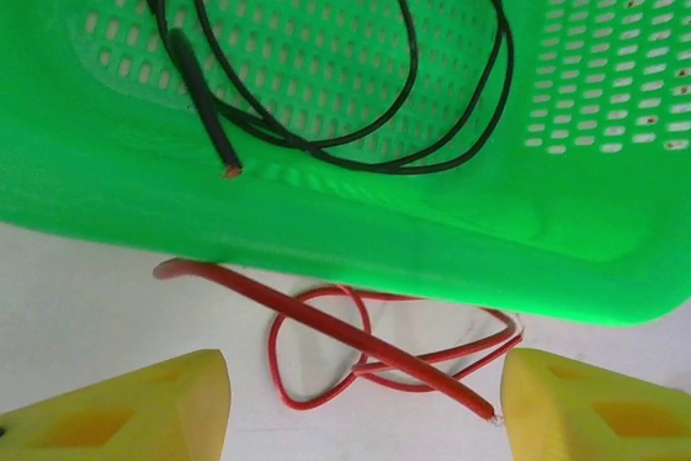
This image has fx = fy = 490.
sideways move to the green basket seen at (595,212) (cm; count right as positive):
+8.9
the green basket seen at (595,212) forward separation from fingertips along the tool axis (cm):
9.5
